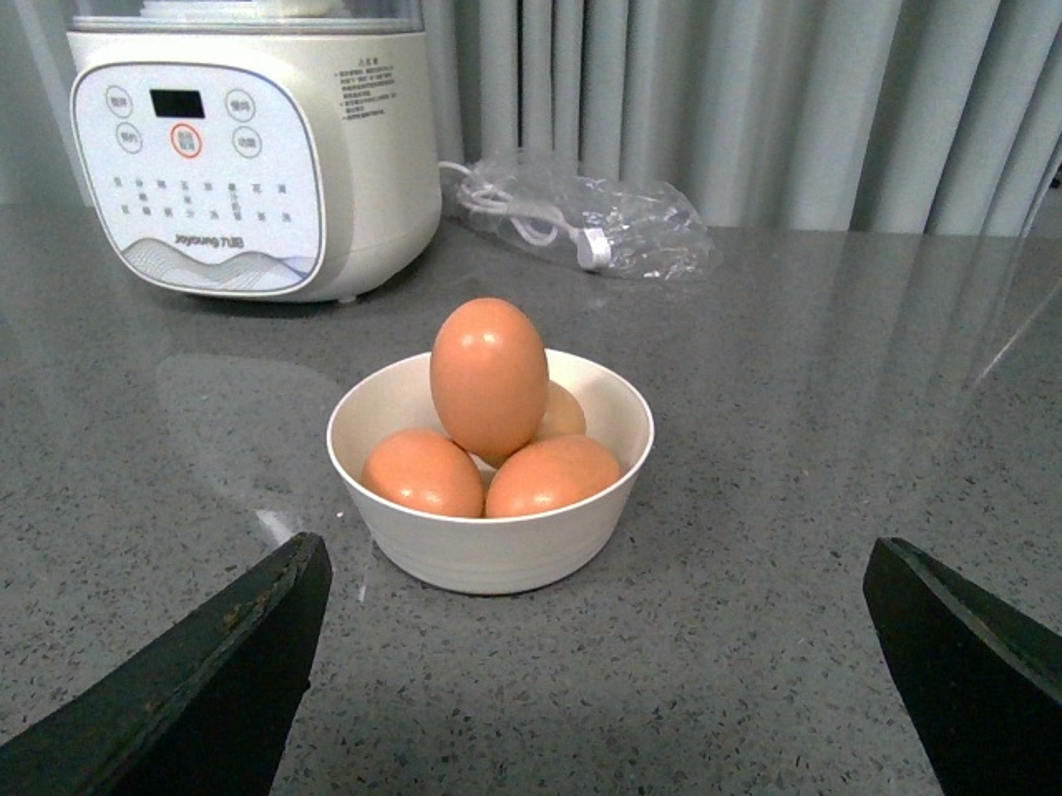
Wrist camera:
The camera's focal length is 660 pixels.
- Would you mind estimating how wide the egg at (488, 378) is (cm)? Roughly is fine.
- about 4 centimeters
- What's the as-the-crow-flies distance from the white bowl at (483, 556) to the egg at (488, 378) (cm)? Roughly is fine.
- about 6 centimeters
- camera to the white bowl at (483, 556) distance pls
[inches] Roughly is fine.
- about 8 inches
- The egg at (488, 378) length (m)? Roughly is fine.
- about 0.06 meters
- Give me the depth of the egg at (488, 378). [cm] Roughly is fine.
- about 22 centimeters
